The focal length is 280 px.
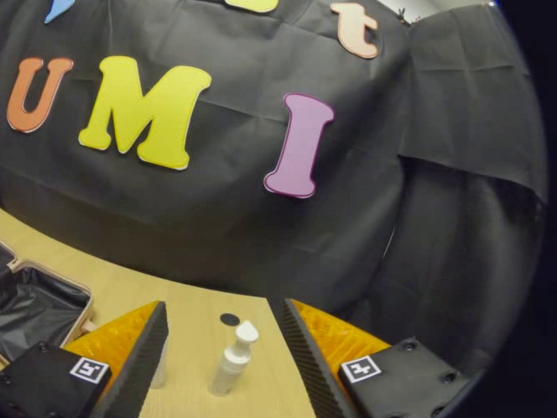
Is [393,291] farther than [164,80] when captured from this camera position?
Yes

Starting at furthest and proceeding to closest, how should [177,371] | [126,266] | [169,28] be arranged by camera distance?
[126,266] → [169,28] → [177,371]

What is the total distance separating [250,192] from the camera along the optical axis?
72.3cm

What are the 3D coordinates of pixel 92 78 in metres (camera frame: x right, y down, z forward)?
(-0.489, -0.418, 0.552)

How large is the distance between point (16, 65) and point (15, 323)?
2.789 feet

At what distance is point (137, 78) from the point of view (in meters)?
0.593

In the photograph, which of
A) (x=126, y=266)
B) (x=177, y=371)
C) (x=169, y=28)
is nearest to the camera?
(x=177, y=371)

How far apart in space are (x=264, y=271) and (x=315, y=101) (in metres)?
0.566

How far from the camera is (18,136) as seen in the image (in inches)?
20.65

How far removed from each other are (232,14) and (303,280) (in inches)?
36.31

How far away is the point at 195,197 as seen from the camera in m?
0.696

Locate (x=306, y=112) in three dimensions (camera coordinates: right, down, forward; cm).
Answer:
(8.3, -28.7, 68.7)

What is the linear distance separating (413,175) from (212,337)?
2.728 ft

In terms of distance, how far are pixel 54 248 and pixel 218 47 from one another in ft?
2.759

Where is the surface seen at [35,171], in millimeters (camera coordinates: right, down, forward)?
(-711, -130, 577)

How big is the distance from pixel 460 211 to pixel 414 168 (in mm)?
253

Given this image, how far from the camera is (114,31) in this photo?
20.70 inches

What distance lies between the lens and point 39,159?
57.0 centimetres

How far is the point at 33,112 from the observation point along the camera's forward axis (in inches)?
20.24

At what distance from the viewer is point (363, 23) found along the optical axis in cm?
66.5

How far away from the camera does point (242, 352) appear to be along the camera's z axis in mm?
356

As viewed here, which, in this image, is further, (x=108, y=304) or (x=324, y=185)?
(x=324, y=185)

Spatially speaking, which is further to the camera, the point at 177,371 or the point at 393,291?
the point at 393,291
